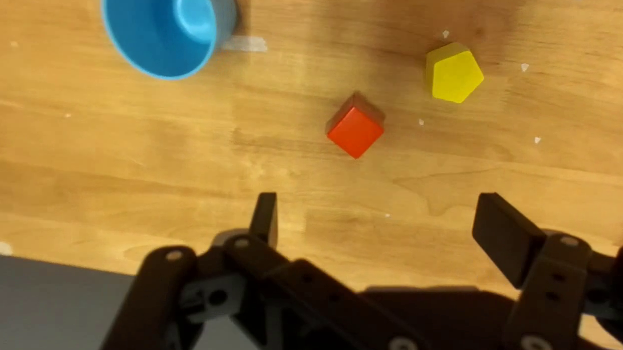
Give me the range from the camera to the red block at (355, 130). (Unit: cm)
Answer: 31.4
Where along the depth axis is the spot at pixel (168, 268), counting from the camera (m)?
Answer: 0.099
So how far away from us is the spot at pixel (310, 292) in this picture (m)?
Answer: 0.085
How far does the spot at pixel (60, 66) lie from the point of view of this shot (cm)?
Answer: 35.4
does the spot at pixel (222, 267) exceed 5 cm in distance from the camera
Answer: yes
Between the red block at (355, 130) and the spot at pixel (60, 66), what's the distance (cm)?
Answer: 28.8
